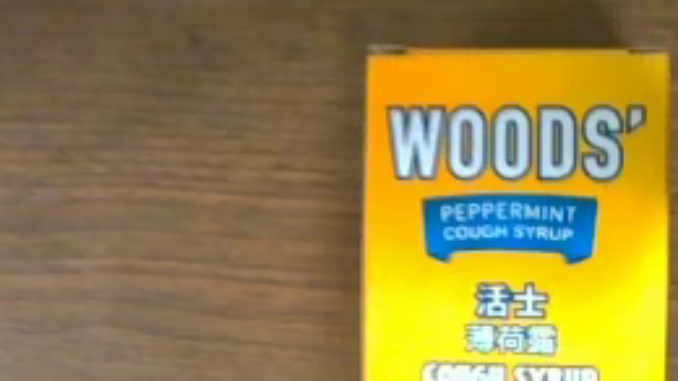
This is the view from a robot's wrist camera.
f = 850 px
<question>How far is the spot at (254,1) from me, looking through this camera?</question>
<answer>21.0 cm.</answer>
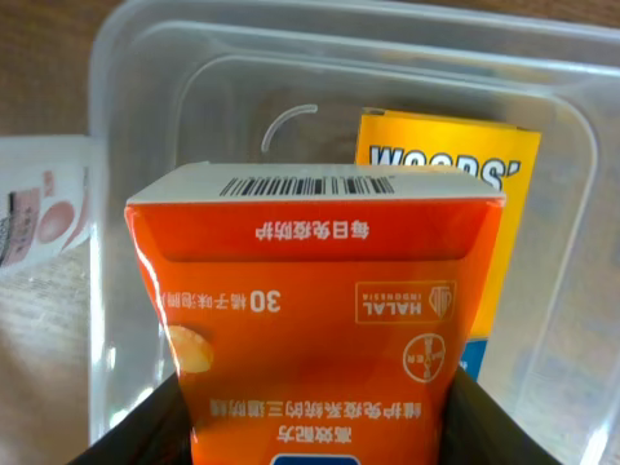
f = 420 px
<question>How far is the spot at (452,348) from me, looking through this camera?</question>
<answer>7.6 cm.</answer>
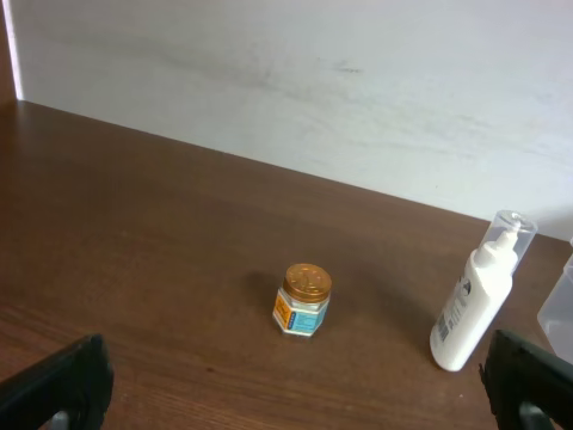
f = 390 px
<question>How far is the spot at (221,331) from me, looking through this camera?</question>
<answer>31.6 cm.</answer>
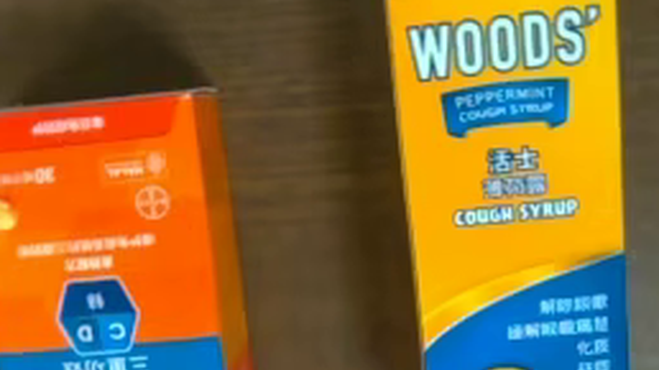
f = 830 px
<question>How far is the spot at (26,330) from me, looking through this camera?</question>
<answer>22.7 cm.</answer>
